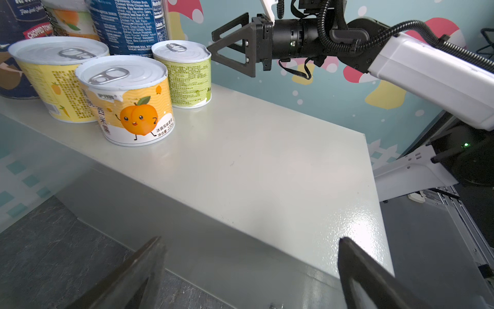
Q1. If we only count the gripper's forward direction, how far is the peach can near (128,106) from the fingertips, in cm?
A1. Approx. 9.6 cm.

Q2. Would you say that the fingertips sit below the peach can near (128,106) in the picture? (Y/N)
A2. Y.

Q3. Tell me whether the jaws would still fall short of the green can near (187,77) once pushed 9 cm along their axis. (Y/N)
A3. Y.

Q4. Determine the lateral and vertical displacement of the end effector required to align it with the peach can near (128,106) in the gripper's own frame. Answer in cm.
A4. Left: 10.9 cm, then up: 4.9 cm.

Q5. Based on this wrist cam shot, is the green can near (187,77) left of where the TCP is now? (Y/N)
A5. Y.

